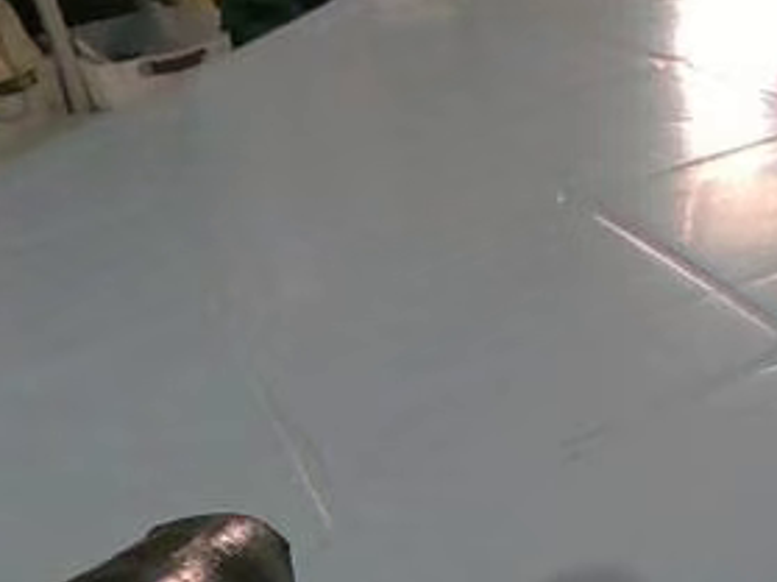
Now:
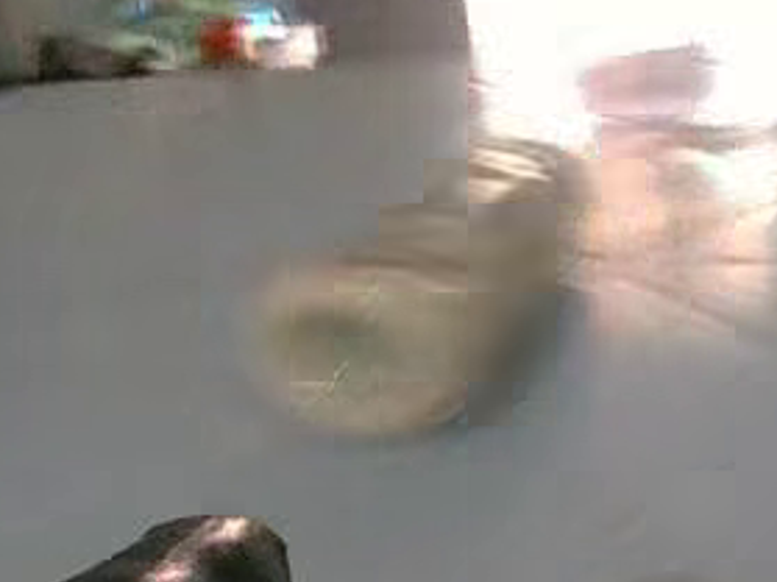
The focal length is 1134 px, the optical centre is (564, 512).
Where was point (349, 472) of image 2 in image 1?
out of view
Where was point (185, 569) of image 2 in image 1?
on the gripper
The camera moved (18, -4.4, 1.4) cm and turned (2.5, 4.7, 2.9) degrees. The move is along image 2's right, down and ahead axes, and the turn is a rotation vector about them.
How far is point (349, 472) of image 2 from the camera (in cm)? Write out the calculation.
In image 1: out of view, so can't triangulate
Estimated depth ≈ 27.5 cm
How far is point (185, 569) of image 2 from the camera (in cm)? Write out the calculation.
In image 1: it moves with the camera, so can't triangulate
Estimated depth ≈ 8.7 cm
